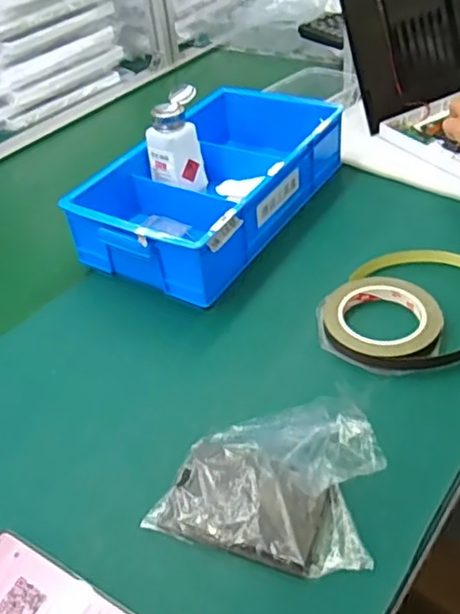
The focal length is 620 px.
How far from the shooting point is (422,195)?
2.541 feet

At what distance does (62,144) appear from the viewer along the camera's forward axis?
105.7 centimetres

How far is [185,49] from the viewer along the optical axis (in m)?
1.23

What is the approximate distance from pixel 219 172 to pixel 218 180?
0.01 m

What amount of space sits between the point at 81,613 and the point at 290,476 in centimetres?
17.3

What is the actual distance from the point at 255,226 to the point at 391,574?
38.4cm

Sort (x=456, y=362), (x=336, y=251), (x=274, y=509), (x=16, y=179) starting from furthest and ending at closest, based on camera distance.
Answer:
(x=16, y=179)
(x=336, y=251)
(x=456, y=362)
(x=274, y=509)

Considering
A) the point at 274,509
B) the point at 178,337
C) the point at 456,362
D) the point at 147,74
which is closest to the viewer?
the point at 274,509

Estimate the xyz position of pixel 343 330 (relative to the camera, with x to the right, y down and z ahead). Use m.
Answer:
(0.107, 0.022, 0.591)

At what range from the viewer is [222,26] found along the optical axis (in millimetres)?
1262

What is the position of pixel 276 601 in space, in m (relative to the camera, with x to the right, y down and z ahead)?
(0.032, 0.202, 0.438)

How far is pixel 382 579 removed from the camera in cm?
43.6

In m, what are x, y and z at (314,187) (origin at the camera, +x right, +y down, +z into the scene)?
(0.108, -0.153, 0.791)

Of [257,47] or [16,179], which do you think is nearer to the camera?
[16,179]

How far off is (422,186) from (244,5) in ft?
2.48

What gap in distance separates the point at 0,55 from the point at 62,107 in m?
0.14

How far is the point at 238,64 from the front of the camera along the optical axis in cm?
121.9

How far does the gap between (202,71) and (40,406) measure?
87.8 cm

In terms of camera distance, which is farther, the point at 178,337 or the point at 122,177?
the point at 122,177

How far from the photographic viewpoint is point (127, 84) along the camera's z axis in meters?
1.18

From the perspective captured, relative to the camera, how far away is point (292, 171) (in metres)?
0.73

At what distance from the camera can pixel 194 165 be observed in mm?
768

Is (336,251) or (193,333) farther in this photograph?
(336,251)
